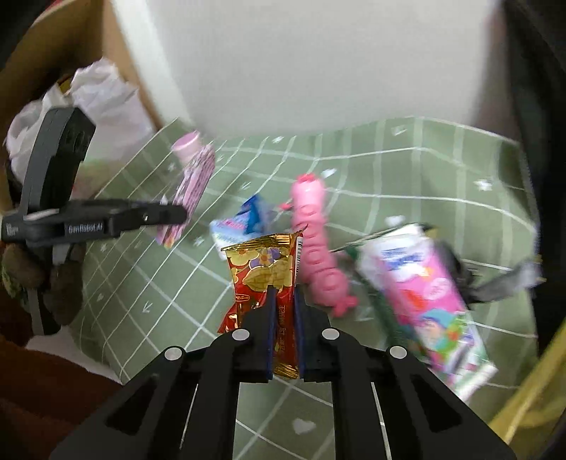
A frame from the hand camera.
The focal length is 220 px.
1. How much farther off is point column 429, row 249 than point column 417, row 322 (m)?
0.020 m
2. What is the distance between the camera and the pink caterpillar toy (m)? (Use "n/a" if it's out of view.)
0.179 m
3. Find a pink wrapper and give the pixel. (Use "n/a" if it's out of view.)
column 192, row 191
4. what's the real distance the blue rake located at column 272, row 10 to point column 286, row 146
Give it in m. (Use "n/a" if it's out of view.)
n/a
